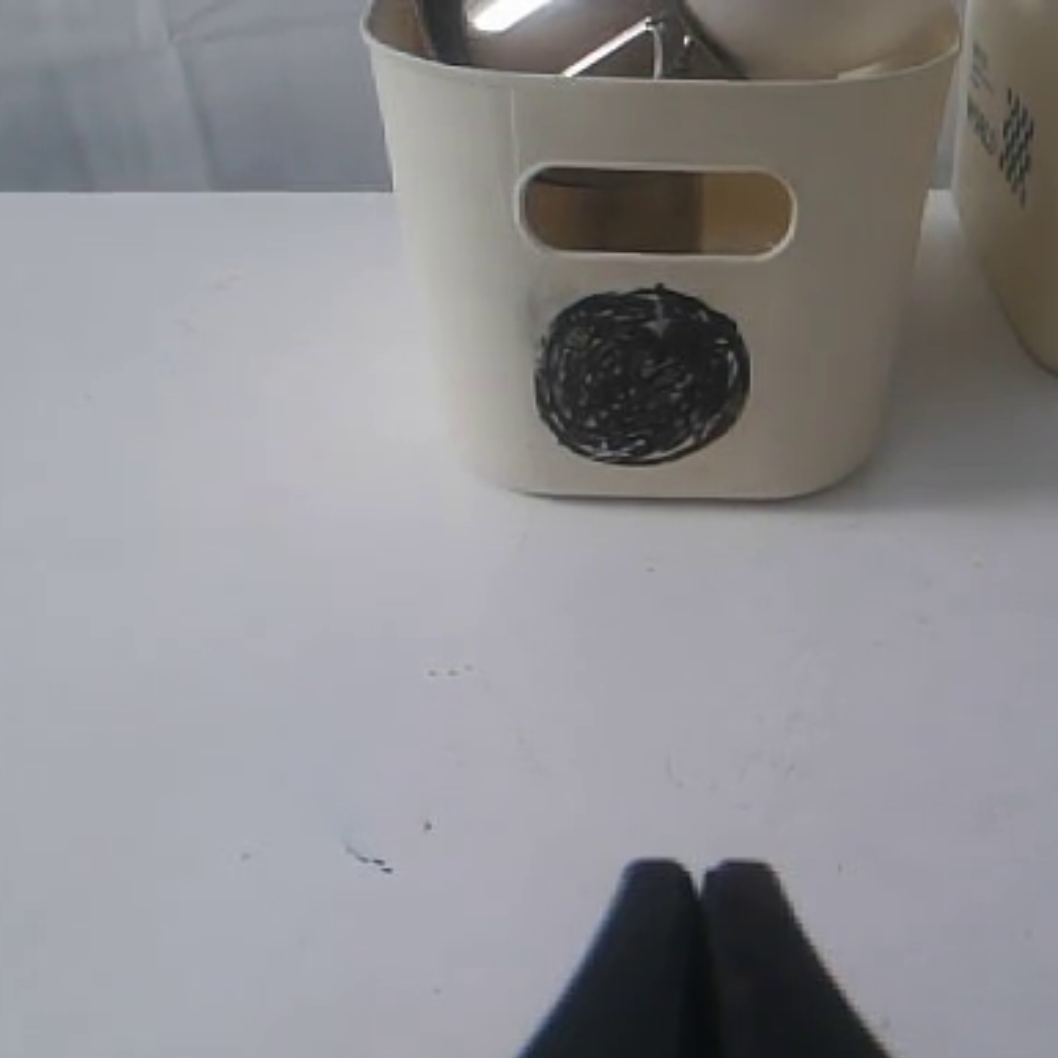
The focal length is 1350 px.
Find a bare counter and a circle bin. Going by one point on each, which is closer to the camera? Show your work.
Bare counter: at (136, 691), depth: about 37.6 cm
Circle bin: at (850, 413), depth: about 44.3 cm
Compare the depths: 37.6 < 44.3
Closer: bare counter
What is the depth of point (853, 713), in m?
0.38
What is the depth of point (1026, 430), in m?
0.51
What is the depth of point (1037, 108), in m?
0.51
